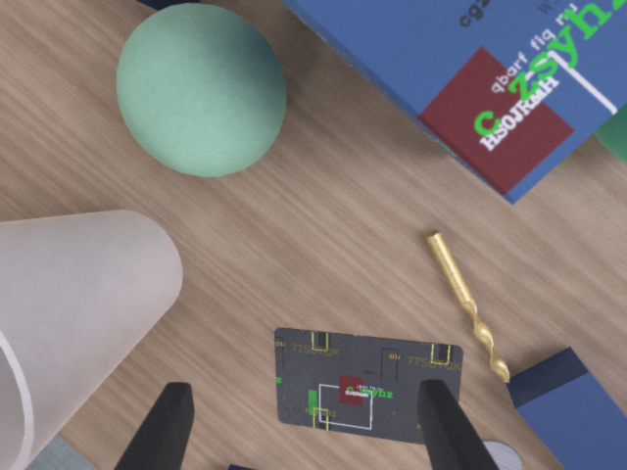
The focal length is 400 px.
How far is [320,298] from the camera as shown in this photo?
0.184m

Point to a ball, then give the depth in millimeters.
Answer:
(201, 89), 115 millimeters

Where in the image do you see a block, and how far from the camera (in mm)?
(571, 413), 153 mm

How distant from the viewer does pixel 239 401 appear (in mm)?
210

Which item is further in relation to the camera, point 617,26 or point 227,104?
point 227,104

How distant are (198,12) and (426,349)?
15.5 cm

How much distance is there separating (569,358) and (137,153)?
203 millimetres

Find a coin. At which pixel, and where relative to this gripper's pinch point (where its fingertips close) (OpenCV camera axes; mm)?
(504,454), offset (88, 56, 74)

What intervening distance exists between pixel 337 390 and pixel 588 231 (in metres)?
0.126

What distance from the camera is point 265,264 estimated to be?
0.186 meters

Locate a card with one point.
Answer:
(359, 381)

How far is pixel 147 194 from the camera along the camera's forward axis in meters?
0.190

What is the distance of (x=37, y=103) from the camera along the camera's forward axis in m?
0.191

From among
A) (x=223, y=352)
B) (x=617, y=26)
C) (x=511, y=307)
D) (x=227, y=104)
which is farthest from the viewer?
(x=223, y=352)

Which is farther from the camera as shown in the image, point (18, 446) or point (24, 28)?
point (24, 28)

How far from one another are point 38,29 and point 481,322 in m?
0.232

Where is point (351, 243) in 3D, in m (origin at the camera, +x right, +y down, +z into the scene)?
(0.016, 0.004, 0.174)

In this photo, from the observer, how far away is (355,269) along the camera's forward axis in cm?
17.7

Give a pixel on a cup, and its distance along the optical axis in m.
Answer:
[72,314], 0.123 m

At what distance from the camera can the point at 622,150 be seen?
0.373 ft

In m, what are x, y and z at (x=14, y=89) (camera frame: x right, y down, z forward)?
(-0.142, -0.069, 0.192)

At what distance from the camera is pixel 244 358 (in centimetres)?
20.2
